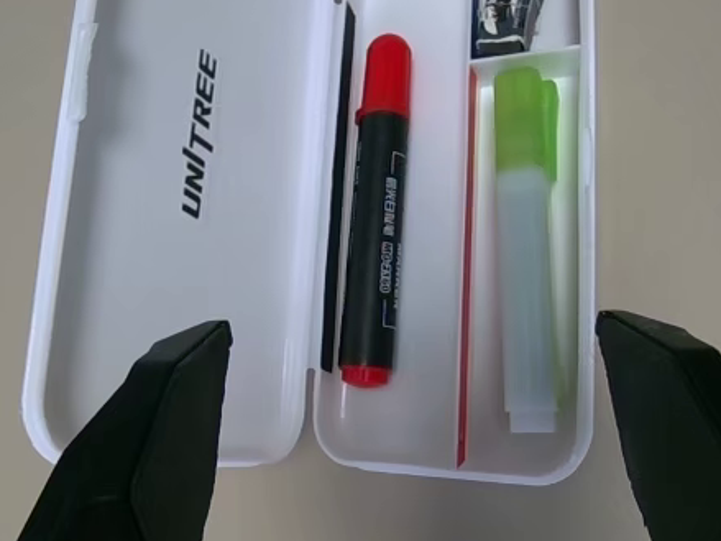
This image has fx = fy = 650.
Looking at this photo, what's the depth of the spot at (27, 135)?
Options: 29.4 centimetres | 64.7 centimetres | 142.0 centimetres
29.4 centimetres
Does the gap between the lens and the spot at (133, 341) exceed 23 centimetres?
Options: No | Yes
No
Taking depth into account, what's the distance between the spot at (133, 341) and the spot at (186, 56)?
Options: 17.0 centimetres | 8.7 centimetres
8.7 centimetres
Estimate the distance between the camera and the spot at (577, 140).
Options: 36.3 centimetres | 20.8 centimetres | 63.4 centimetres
20.8 centimetres
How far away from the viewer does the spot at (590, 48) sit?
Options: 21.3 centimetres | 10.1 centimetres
21.3 centimetres
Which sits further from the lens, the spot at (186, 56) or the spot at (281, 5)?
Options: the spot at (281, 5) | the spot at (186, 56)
the spot at (281, 5)
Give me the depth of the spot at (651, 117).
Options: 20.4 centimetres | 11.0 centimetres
20.4 centimetres
